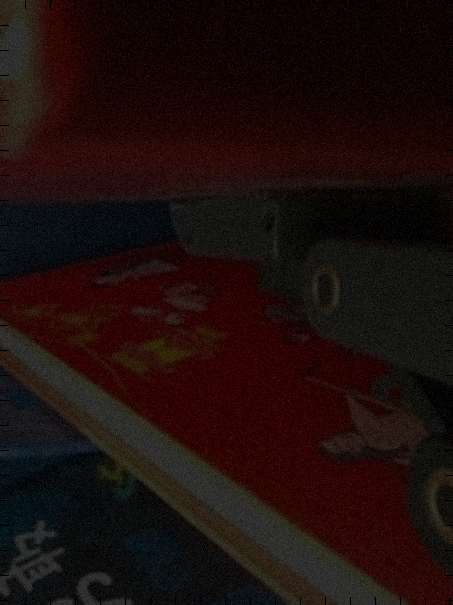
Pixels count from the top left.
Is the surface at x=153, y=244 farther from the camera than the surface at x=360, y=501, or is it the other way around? surface at x=153, y=244
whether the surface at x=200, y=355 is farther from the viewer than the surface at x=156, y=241 No
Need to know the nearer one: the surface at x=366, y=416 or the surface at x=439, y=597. surface at x=439, y=597
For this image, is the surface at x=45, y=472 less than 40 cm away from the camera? Yes
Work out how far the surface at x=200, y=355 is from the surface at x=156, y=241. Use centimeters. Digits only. 10.2
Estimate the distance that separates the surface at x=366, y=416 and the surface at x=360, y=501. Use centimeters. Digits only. 2.1
